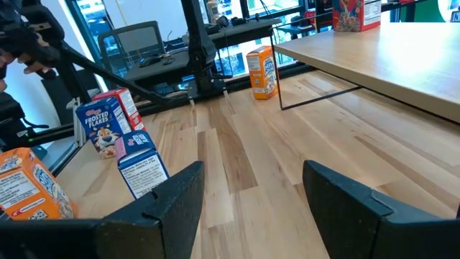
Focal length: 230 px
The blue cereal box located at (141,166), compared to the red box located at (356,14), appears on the left side in the image.
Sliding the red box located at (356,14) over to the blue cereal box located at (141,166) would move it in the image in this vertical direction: down.
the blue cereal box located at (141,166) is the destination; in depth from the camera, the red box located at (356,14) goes closer
